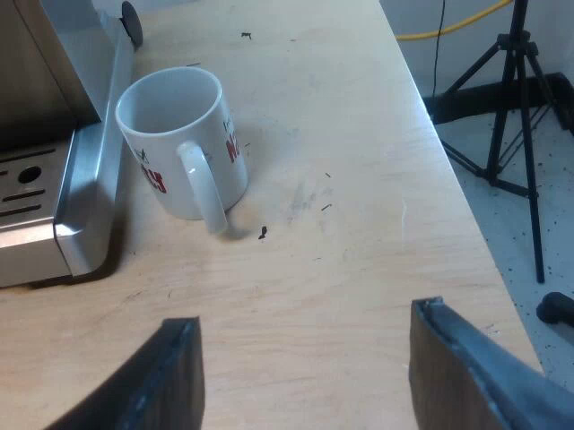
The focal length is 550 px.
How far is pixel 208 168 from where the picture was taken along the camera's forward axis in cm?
38.6

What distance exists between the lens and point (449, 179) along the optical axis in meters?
0.453

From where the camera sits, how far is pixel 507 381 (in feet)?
0.290

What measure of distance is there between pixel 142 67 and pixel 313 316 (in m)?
0.387

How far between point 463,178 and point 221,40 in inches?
37.96

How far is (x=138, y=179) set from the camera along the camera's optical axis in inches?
19.86

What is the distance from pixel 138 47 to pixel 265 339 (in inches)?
16.74

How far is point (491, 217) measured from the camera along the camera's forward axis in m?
1.349

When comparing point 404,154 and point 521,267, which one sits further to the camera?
point 521,267

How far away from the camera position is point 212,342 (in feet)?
1.265

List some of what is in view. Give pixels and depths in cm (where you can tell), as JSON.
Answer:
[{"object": "yellow cable", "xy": [448, 29]}, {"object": "counter", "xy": [359, 251], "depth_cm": 41.8}, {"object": "speckled floor", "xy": [498, 242], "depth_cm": 130.1}, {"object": "mug", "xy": [179, 143], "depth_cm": 39.6}, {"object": "black tripod", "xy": [517, 45], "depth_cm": 109.7}, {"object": "machine", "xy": [54, 215], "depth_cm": 40.4}]

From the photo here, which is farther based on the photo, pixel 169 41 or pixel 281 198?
pixel 169 41

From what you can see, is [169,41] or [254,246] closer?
[254,246]

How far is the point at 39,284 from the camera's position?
441 mm

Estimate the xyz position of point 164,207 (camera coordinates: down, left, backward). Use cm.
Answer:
(-1.5, 11.1, -46.6)

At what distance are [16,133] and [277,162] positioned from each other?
0.739 ft

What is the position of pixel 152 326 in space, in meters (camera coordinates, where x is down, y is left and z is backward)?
(0.074, 0.104, -0.401)

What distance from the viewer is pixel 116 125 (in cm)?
49.8
